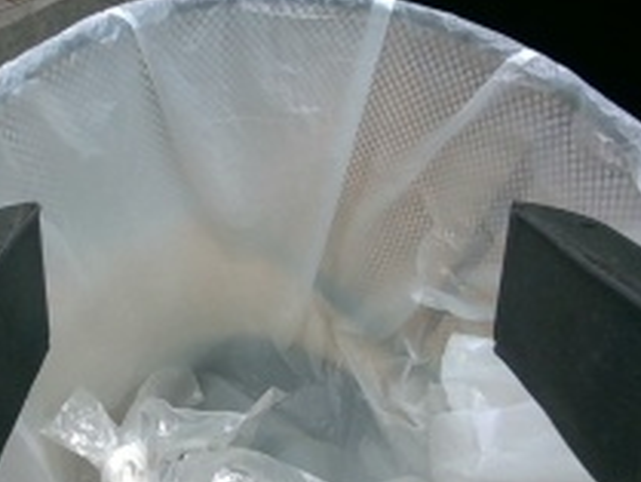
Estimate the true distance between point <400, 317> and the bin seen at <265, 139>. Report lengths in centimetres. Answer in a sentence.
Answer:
It's about 11.8 cm.
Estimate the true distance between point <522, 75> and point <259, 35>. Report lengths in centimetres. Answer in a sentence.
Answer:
It's about 9.7 cm.
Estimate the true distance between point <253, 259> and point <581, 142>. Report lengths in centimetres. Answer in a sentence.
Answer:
It's about 16.5 cm.
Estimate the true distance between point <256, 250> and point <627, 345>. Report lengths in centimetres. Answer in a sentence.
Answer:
It's about 26.1 cm.
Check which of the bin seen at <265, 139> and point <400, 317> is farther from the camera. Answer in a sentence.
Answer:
I'd go with point <400, 317>.
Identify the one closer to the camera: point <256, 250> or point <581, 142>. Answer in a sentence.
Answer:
Point <581, 142> is nearer the lens.
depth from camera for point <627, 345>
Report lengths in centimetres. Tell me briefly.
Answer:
About 8.2 cm from the camera.
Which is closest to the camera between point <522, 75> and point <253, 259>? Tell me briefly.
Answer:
Point <522, 75>, I think.
